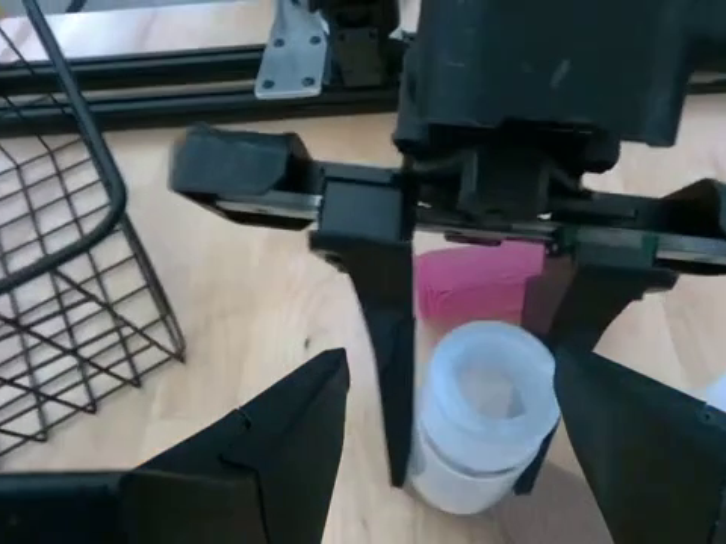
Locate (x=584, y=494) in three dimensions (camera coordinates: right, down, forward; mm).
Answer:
(98, 99, 207)

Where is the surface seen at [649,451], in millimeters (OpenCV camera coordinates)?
(42, 27, 68)

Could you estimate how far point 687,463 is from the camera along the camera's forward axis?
0.060 metres

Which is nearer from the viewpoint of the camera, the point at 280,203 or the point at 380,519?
the point at 280,203

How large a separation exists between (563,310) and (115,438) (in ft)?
0.773

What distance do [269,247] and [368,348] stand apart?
0.313ft

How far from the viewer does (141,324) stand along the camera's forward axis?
0.968ft

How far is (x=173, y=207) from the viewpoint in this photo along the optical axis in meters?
0.342

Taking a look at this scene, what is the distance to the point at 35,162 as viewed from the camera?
15.38 inches

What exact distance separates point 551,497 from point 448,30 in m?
0.200

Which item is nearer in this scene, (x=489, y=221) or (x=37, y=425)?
(x=489, y=221)

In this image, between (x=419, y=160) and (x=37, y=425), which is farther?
(x=37, y=425)

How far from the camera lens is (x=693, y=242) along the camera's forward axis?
114 millimetres

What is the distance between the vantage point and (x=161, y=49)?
0.436 metres

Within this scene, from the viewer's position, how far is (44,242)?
34.3cm

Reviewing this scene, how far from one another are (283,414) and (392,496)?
0.172 meters

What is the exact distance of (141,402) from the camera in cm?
26.9

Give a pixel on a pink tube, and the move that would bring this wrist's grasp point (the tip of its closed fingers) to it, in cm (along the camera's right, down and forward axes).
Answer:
(480, 280), offset (3.9, -1.6, 13.5)
